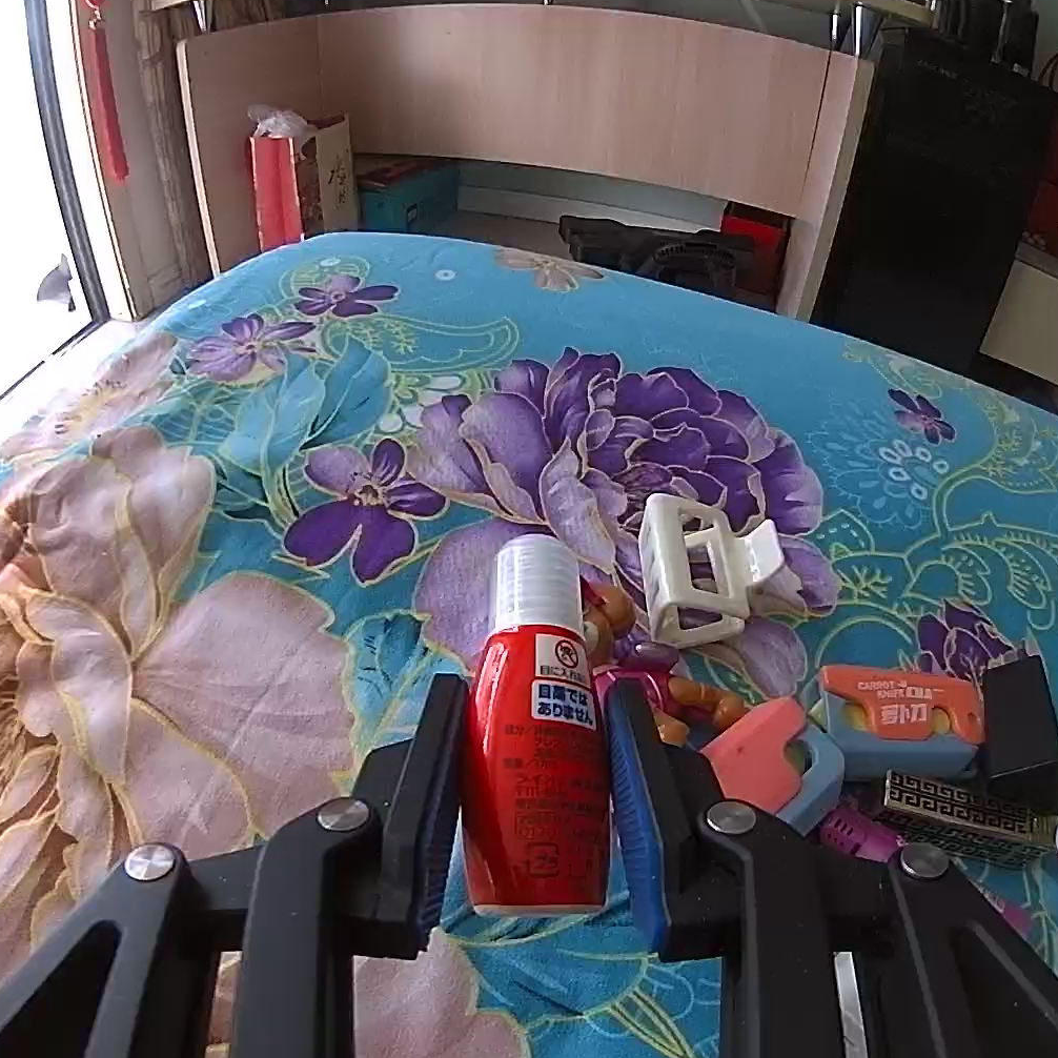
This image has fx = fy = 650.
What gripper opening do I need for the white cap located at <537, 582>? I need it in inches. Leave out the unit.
0.7
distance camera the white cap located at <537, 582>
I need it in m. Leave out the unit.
0.134
